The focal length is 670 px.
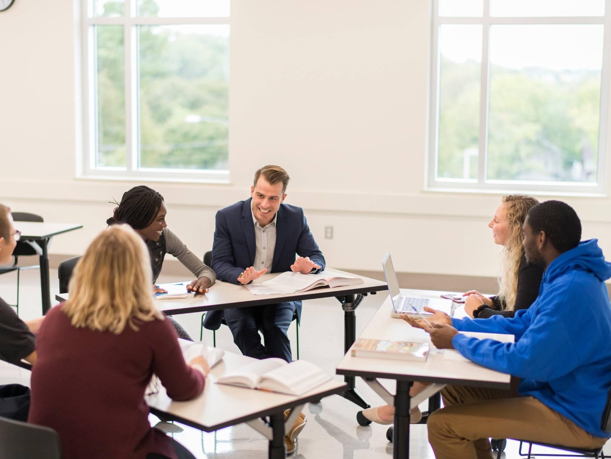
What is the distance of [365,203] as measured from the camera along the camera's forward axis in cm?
628

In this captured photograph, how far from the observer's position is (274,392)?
1.94 meters

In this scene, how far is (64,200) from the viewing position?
270 inches

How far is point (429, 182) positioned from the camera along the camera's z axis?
6314 millimetres

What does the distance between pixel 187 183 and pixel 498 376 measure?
16.5ft

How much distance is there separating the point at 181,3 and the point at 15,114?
6.78ft

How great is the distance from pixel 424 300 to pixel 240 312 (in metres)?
0.95

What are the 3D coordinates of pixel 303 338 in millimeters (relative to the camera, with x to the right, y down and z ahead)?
(-12, 769, 4715)

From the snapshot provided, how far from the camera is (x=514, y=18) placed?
19.8ft

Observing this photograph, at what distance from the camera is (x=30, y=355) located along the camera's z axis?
2.05m

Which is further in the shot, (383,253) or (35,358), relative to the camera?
(383,253)

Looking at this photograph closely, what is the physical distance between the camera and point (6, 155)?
696 centimetres

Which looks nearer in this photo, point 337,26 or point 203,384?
point 203,384

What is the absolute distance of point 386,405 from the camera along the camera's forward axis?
2.96m

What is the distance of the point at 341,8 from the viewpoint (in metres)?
6.12

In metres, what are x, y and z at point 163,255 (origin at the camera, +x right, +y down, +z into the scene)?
(-0.73, 0.13, 3.45)

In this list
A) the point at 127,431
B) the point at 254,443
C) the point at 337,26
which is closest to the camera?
the point at 127,431

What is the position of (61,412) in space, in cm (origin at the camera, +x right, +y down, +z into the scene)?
(-63, 47, 172)

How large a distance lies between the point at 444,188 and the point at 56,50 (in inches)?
161

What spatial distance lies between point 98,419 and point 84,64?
5.81 meters

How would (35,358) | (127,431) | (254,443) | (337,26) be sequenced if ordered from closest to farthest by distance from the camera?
(127,431), (35,358), (254,443), (337,26)

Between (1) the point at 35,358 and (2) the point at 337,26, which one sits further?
(2) the point at 337,26

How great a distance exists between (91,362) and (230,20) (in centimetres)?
522
